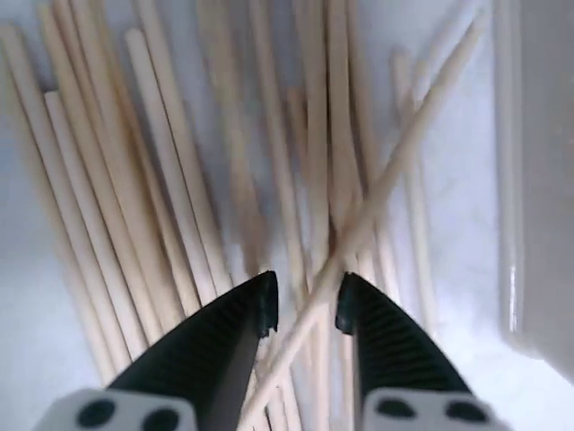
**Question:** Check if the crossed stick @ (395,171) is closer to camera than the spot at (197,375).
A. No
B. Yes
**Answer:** A

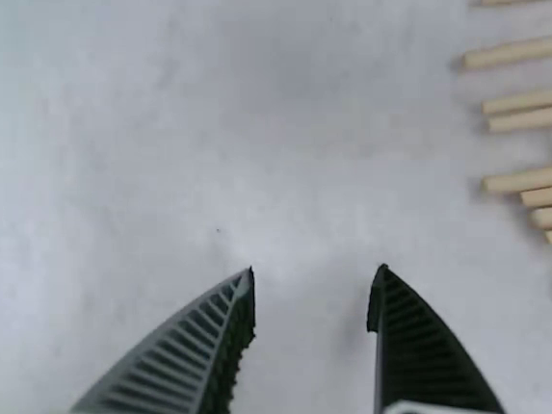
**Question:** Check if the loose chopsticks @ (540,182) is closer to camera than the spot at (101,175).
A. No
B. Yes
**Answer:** B

